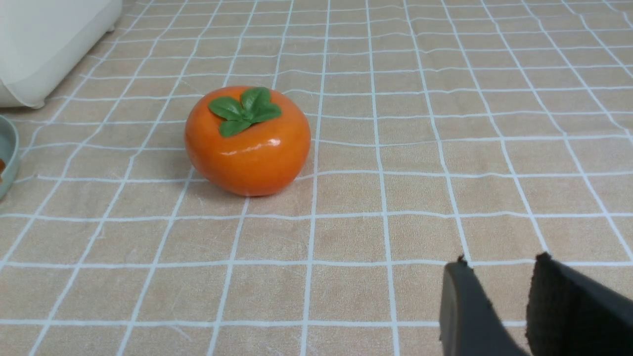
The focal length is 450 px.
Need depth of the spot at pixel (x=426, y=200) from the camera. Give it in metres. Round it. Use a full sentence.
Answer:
Along the camera's viewing axis, the spot at pixel (x=426, y=200) is 0.31 m out.
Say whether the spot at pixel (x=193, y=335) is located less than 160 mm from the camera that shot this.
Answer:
Nope.
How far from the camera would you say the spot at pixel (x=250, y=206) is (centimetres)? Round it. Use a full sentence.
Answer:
Seen from the camera, the spot at pixel (x=250, y=206) lies at a depth of 32 cm.
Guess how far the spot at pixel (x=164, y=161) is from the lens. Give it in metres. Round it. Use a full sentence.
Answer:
The spot at pixel (x=164, y=161) is at a depth of 0.36 m.
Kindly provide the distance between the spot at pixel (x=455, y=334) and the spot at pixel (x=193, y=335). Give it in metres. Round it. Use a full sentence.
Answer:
The straight-line distance between the spot at pixel (x=455, y=334) and the spot at pixel (x=193, y=335) is 0.20 m.
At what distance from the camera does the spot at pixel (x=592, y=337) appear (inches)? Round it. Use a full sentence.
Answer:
From the viewpoint of this photo, the spot at pixel (x=592, y=337) is 3 in away.
